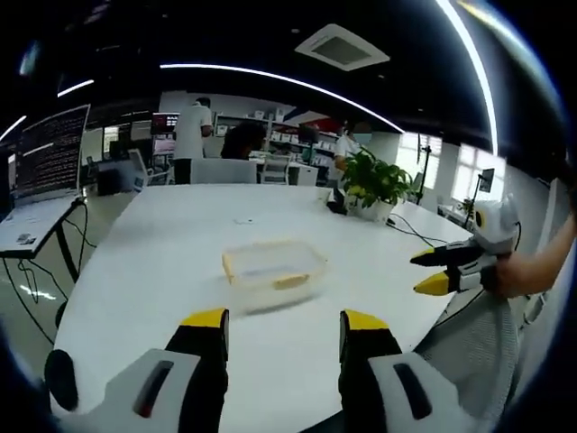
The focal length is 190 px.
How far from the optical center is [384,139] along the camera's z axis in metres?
5.806

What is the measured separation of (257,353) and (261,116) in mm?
6500

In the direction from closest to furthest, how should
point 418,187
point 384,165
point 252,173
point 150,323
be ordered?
point 150,323 < point 384,165 < point 252,173 < point 418,187

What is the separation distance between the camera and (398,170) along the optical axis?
0.728 metres

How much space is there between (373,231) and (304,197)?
480 millimetres

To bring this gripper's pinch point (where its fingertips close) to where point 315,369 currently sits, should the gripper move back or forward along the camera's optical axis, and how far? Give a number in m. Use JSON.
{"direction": "forward", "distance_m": 0.080}

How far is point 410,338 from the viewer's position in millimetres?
248

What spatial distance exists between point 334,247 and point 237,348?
40.8 centimetres

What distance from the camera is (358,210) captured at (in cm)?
90.0

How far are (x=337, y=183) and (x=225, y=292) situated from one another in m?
1.543

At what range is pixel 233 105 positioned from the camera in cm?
495.2

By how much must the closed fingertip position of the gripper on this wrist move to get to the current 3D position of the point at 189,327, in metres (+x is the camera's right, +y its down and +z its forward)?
(-0.044, 0.000, -0.049)

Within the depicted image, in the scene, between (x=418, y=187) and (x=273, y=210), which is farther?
(x=418, y=187)

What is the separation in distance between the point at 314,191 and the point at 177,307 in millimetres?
1145

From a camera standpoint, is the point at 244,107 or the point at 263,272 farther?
the point at 244,107

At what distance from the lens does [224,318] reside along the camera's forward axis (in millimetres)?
92

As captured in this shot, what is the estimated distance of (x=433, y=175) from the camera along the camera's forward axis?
4.343 metres

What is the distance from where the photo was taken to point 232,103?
16.084 ft

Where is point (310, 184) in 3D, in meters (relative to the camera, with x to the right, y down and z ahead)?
(0.515, -0.788, 3.758)

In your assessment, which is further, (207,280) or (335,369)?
(207,280)

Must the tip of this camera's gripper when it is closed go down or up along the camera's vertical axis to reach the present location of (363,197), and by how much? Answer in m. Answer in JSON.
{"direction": "up", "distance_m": 0.170}

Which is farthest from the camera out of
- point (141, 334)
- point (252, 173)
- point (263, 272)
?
point (252, 173)

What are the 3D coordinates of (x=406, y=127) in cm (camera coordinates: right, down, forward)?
(405.1, -320.9, 482.2)

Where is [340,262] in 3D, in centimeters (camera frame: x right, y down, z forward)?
(14.5, 10.2, 47.8)

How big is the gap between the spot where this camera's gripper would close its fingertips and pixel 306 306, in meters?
0.227

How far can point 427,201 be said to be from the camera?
9.807ft

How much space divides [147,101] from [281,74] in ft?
13.043
